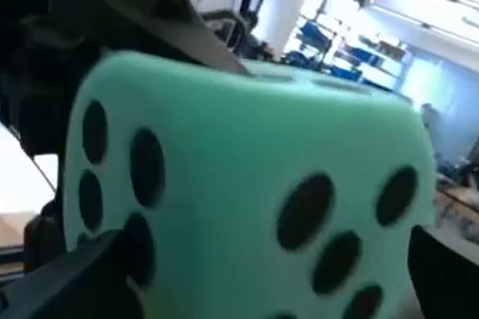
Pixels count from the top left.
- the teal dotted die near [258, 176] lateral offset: Left 6 millimeters
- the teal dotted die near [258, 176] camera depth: 91 millimeters
